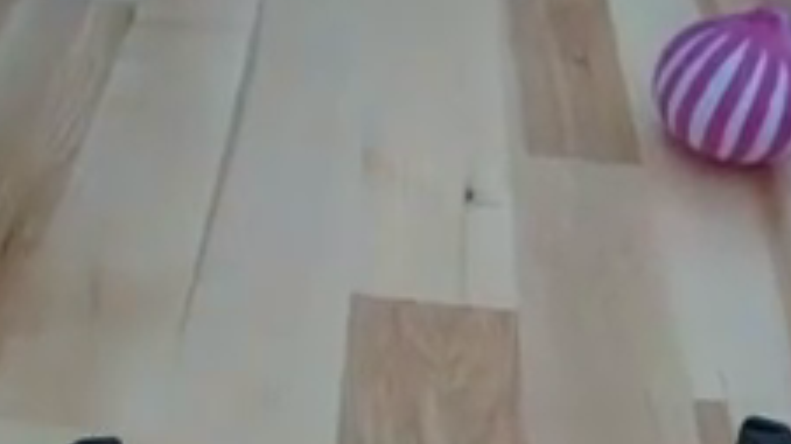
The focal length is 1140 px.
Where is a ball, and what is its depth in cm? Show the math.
Pixel: (743, 68)
Opposite edges: (732, 17), (761, 161)
Span in the image = sqrt((761 - 732)^2 + (161 - 17)^2) = 147 px
True span ≈ 4.6 cm
Distance from the camera = focal length * true span / span in the image = 1140 * 4.6 / 147 = 35.7 cm
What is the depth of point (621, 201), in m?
0.354
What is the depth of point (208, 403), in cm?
28.4
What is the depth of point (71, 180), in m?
0.345
